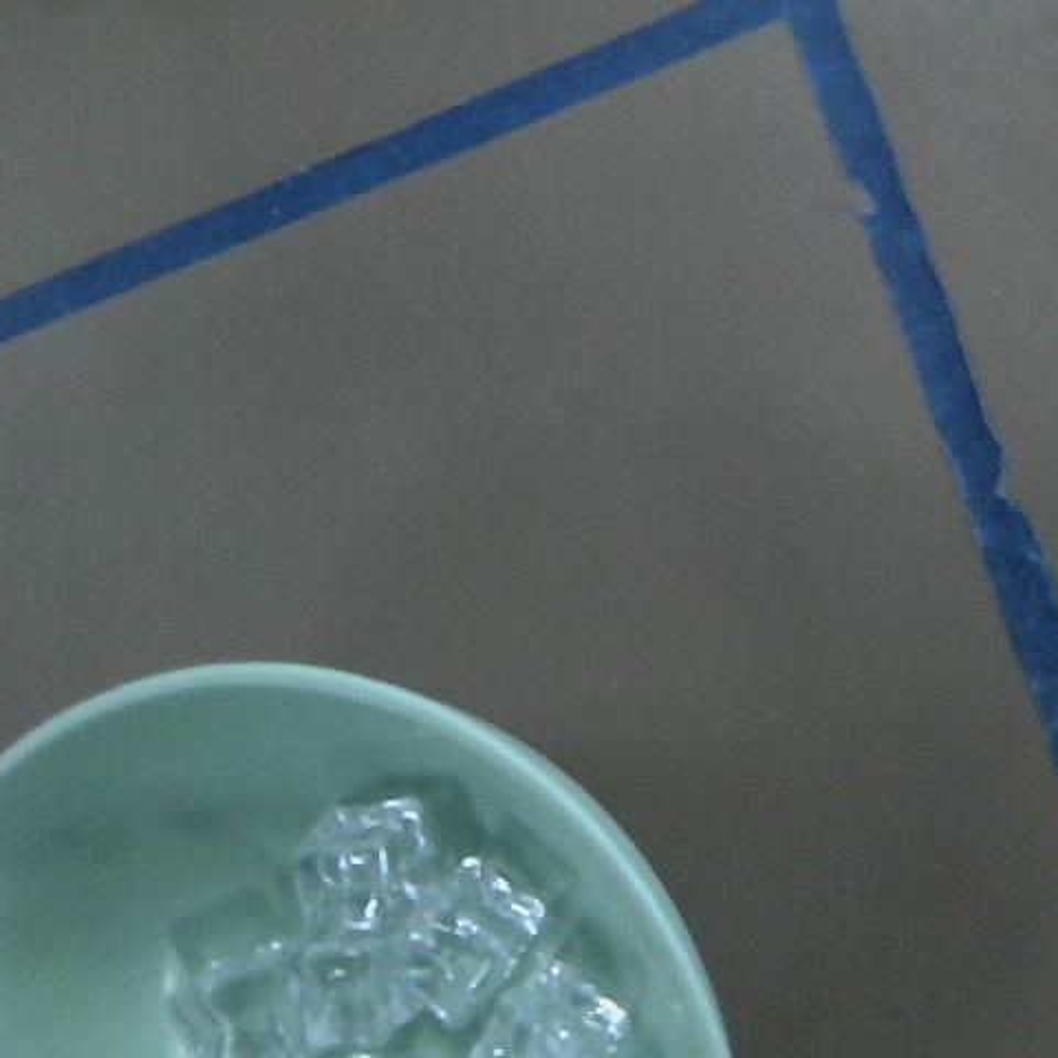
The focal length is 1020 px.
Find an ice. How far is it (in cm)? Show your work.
Position in the image: (552, 1015)
Edges: (494, 1009), (622, 1009)
Apparent size = 622 - 494 = 128 px
Physical size ~ 2.3 cm
Depth = focal length * physical size / apparent size = 1020 * 2.3 / 128 = 18.3 cm
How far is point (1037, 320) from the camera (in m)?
0.179
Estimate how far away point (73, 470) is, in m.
0.213
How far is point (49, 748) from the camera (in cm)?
14.5
